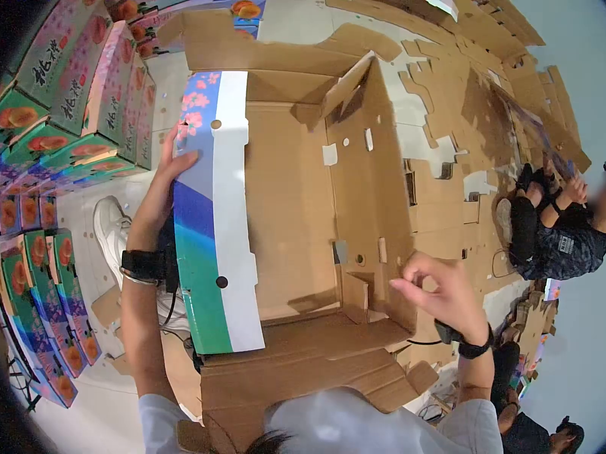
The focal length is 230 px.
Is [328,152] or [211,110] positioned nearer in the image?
[211,110]

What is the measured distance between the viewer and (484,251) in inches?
30.57

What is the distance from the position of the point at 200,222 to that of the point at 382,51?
1.061 feet

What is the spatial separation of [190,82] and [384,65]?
0.67 m

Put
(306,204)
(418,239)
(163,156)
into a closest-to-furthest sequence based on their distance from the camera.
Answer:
(163,156)
(306,204)
(418,239)

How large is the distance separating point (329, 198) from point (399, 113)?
482 millimetres

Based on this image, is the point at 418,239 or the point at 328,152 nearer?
the point at 328,152

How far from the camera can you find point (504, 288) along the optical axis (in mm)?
939

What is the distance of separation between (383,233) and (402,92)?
0.60 m

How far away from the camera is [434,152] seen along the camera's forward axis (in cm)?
69.0

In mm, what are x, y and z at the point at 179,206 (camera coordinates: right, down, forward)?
(-153, -24, 256)

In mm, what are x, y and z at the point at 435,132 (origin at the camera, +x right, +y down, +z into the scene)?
(472, -346, 689)

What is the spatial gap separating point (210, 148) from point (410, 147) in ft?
2.02

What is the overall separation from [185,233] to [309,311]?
0.23 metres

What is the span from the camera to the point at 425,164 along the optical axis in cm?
63.1

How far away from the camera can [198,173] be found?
0.26 m

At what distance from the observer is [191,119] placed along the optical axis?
25.9 cm

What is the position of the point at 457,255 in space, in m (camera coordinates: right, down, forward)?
(0.555, 0.109, 0.700)

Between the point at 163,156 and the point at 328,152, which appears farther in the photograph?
the point at 328,152

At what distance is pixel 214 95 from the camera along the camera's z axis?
268mm

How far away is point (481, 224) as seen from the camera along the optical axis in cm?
74.7

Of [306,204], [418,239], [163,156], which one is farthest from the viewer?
[418,239]

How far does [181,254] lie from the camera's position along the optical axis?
0.827ft
